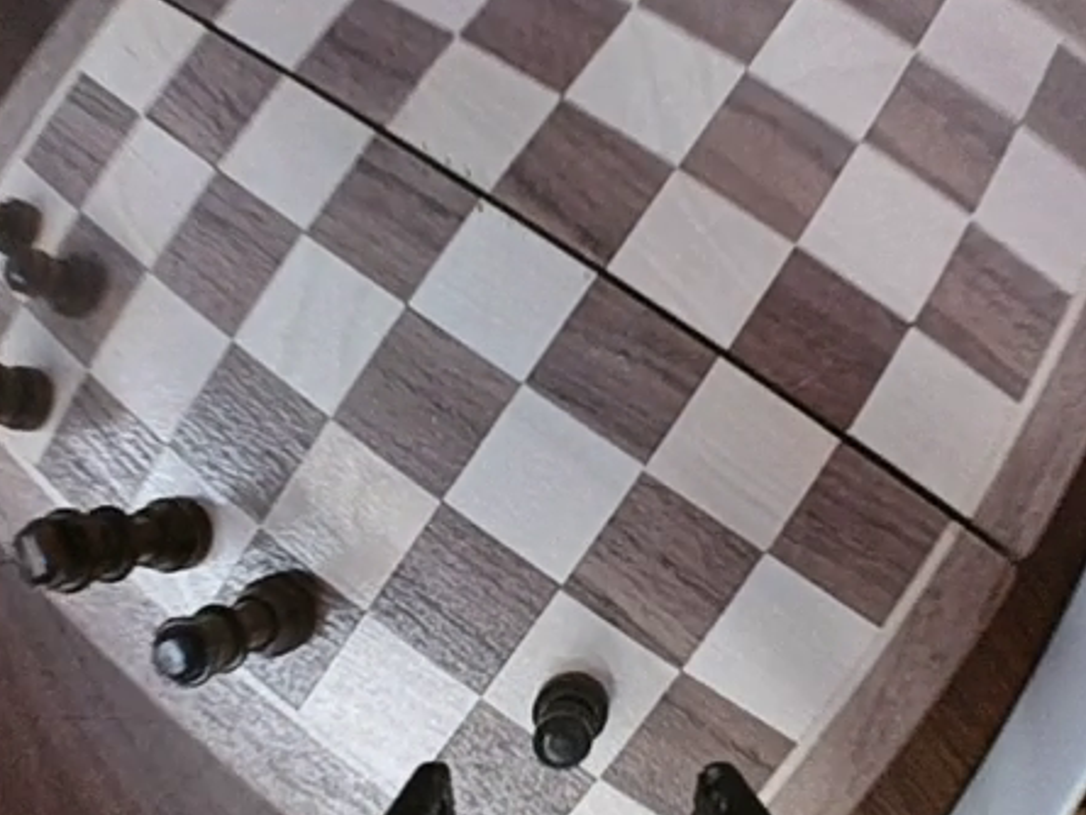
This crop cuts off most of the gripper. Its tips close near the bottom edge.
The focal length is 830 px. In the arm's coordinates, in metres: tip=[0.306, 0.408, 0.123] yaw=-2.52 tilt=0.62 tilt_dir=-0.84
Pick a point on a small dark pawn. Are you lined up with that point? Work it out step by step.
Small dark pawn: pixel (269, 618)
Spot straight below the gripper: (598, 711)
Offset right in the image ≈ -0.066 m
Offset up in the image ≈ 0.016 m
Image right, in the arm's axes = (cos(yaw), sin(yaw)) = (cos(-2.52), sin(-2.52)) = (-0.813, -0.582)
Image up, in the arm's axes = (-sin(yaw), cos(yaw)) = (0.582, -0.813)
Move = offset right × image right + offset up × image up = -0.066 × (-0.813, -0.582) + 0.016 × (0.582, -0.813) = (0.063, 0.025) m
Goal = tip + move = (0.306, 0.408) + (0.063, 0.025) = (0.369, 0.433) m
Length of the move = √(0.063² + 0.025²) = 0.068 m
Lined up (within 0.02 m)? 0.068 ≥ 0.02, so no
